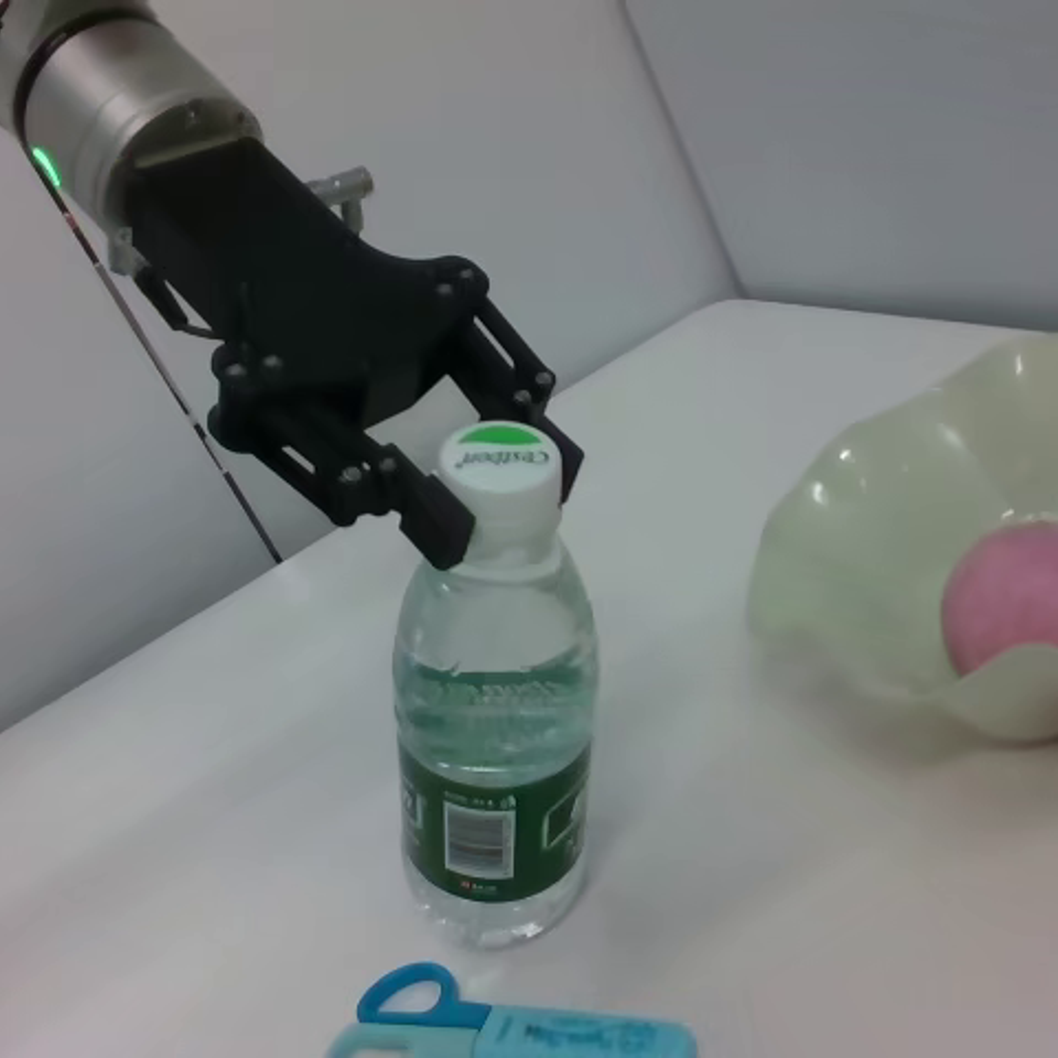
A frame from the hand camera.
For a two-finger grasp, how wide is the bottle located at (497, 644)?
I'd put it at 5.9 cm.

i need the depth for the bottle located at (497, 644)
37.5 cm, roughly.

